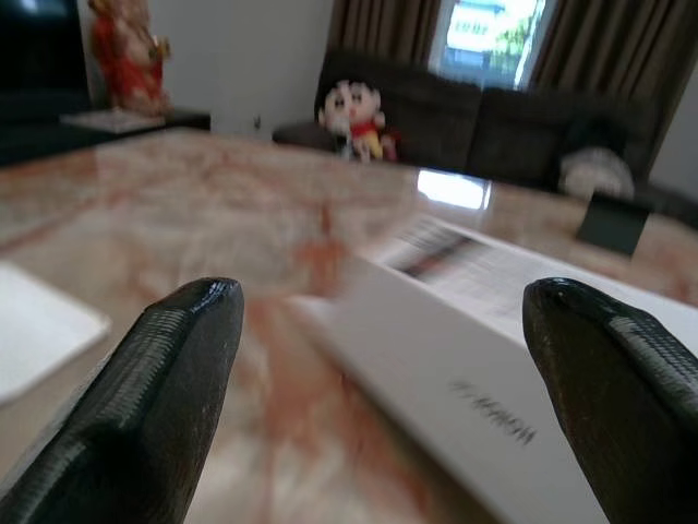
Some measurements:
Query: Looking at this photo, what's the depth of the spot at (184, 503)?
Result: The depth of the spot at (184, 503) is 0.071 m.
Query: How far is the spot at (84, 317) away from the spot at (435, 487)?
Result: A straight line from the spot at (84, 317) to the spot at (435, 487) would be 0.209 m long.
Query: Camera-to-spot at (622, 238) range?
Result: In camera coordinates, the spot at (622, 238) has a depth of 0.519 m.
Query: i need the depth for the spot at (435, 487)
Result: From the lens, the spot at (435, 487) is about 0.192 m away.
